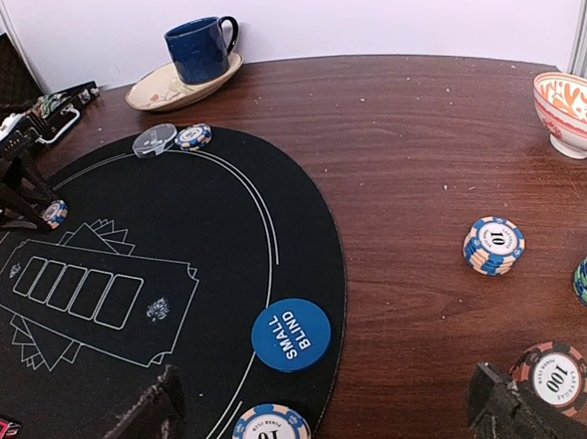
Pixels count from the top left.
gripper translation to the red-patterned bowl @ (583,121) = 22.3 centimetres to the right, then 6.7 centimetres up, then 17.7 centimetres forward.
offset from gripper axis to the chip @ (271,427) = 2.9 centimetres to the left, then 7.5 centimetres down.
lateral correction for the blue disc @ (291,335) = Left.
